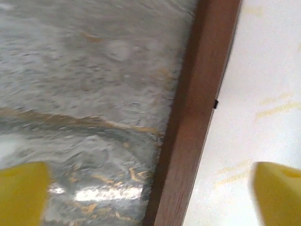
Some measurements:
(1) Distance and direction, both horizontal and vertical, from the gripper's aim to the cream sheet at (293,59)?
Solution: right: 8.1 centimetres; up: 2.5 centimetres
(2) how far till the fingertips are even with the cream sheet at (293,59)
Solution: 6.2 centimetres
